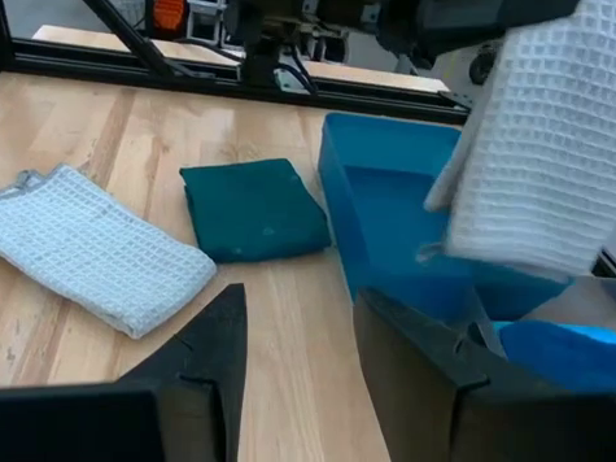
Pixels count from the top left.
The dark teal cloth at (x=257, y=216) is how far from the camera? Round it. Reply in plain English. -> The camera is 41 centimetres from the dark teal cloth at (x=257, y=216).
Need to know: does aligning with the dark teal cloth at (x=257, y=216) require a leftward move of the jaws? Reply YES or NO. -> YES
